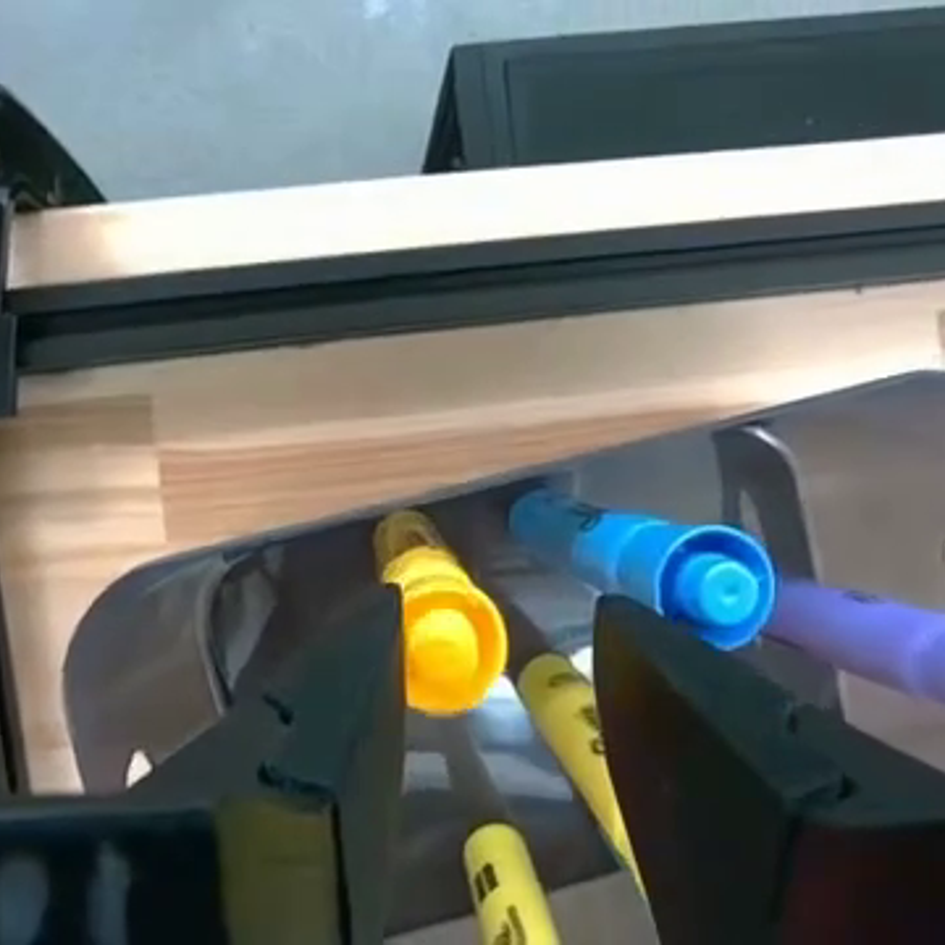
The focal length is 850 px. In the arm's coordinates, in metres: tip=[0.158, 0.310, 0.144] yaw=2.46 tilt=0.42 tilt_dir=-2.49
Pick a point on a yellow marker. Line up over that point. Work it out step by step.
Yellow marker: at (510, 896)
Where the gripper would land: (495, 618)
Error right in the picture ≈ 0.018 m
Error up in the picture ≈ -0.078 m
Picture right, in the arm's axes = (cos(yaw), sin(yaw)) = (cos(2.46), sin(2.46)) = (-0.777, 0.630)
Picture up, in the arm's axes = (-sin(yaw), cos(yaw)) = (-0.630, -0.777)
Move = error right × picture right + error up × picture up = 0.018 × (-0.777, 0.630) + (-0.078) × (-0.630, -0.777) = (0.035, 0.072) m
Goal = tip + move = (0.158, 0.310) + (0.035, 0.072) = (0.193, 0.382) m
Distance to move = √(0.035² + 0.072²) = 0.080 m
Lined up before the move (within 0.02 m)? 0.080 ≥ 0.02, so no
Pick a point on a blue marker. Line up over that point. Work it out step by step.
Blue marker: at (691, 568)
Where the gripper would land: (495, 618)
Error right in the picture ≈ 0.028 m
Error up in the picture ≈ 0.007 m
Picture right, in the arm's axes = (cos(yaw), sin(yaw)) = (cos(2.46), sin(2.46)) = (-0.777, 0.630)
Picture up, in the arm's axes = (-sin(yaw), cos(yaw)) = (-0.630, -0.777)
Move = error right × picture right + error up × picture up = 0.028 × (-0.777, 0.630) + 0.007 × (-0.630, -0.777) = (-0.026, 0.012) m
Goal = tip + move = (0.158, 0.310) + (-0.026, 0.012) = (0.132, 0.322) m
Distance to move = √((-0.026)² + 0.012²) = 0.029 m
Lined up before the move (within 0.02 m)? 0.029 ≥ 0.02, so no
